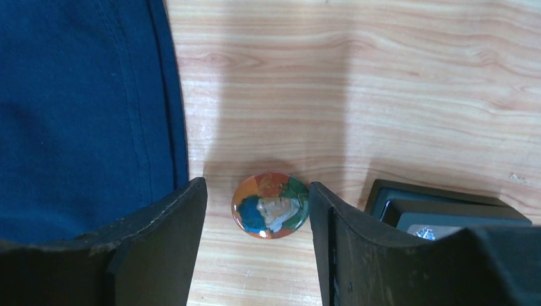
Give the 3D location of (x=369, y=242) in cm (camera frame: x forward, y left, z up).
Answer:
(6.4, -2.3, -2.1)

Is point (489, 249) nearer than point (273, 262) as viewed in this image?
Yes

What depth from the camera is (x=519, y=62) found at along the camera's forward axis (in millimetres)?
122

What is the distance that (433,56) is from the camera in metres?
0.123

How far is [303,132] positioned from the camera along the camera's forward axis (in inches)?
5.53

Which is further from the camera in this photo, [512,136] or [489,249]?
[512,136]

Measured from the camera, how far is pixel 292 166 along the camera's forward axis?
0.148 m

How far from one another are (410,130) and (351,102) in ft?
0.109

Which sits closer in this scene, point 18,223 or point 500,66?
point 500,66

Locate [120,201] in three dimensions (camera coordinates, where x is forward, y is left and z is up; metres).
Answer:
(0.158, 0.087, -0.028)

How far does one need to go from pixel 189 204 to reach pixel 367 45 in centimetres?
10.5

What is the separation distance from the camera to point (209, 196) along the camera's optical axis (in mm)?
158

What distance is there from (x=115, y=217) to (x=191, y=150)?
0.065 metres

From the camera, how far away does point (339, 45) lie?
124 millimetres

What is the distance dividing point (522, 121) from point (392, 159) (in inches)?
2.42

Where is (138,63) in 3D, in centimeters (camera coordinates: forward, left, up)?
(13.0, 6.3, 4.3)

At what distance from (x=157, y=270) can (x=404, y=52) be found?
5.17 inches

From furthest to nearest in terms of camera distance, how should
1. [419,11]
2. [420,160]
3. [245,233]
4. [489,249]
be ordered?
[245,233]
[420,160]
[419,11]
[489,249]

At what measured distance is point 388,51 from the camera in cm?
12.4

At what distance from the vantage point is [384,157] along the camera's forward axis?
0.143m

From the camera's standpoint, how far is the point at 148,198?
157 millimetres

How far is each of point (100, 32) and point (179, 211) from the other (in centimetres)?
9.2

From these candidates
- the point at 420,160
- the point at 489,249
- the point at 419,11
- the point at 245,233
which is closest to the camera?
the point at 489,249
